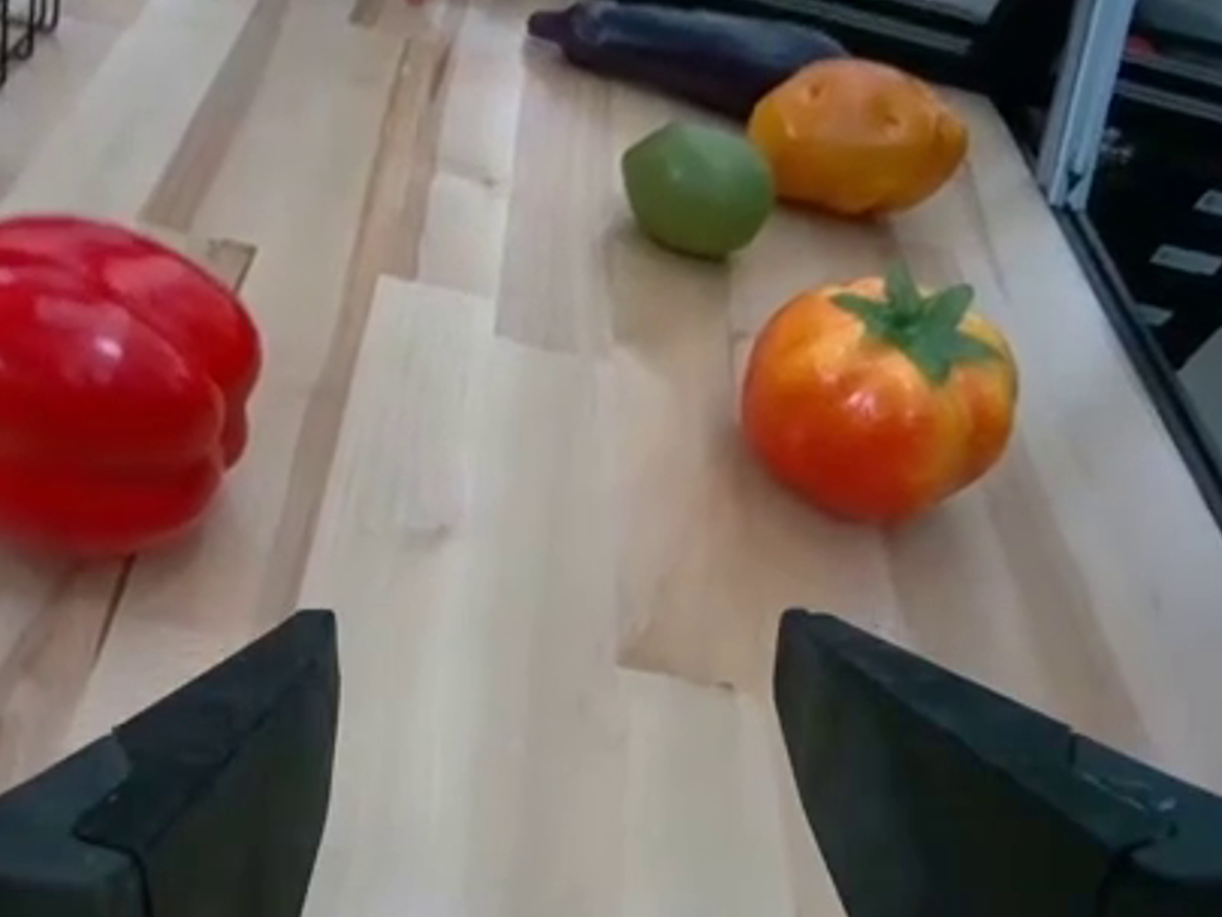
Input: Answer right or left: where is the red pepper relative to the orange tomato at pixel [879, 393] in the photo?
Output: left
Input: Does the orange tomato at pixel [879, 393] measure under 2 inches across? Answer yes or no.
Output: no
